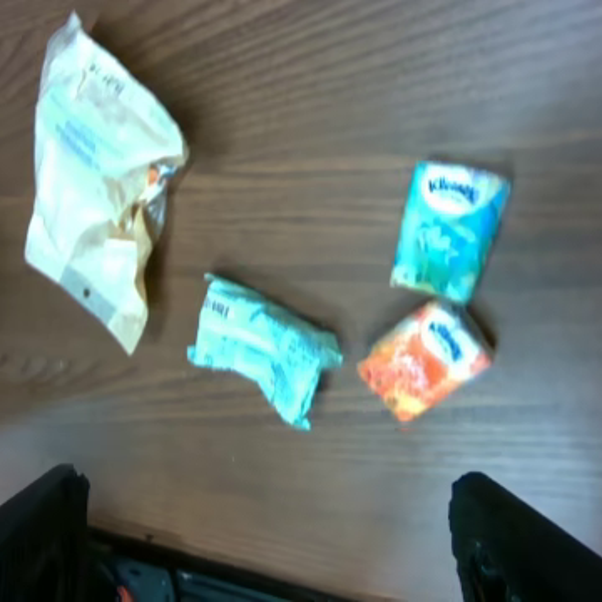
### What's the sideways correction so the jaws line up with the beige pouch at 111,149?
Left 11.2 centimeters

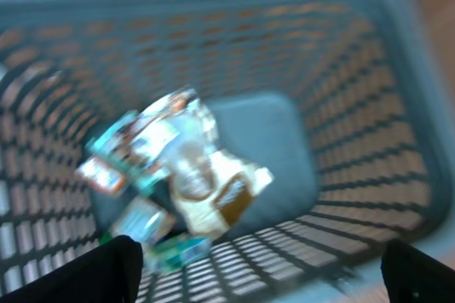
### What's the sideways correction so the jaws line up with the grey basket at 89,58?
Left 18.3 centimeters

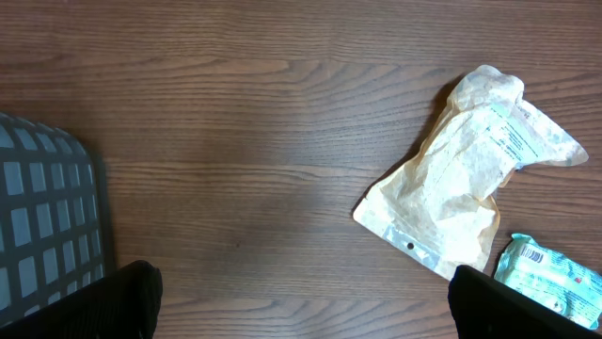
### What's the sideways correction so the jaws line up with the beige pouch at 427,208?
Right 13.6 centimeters

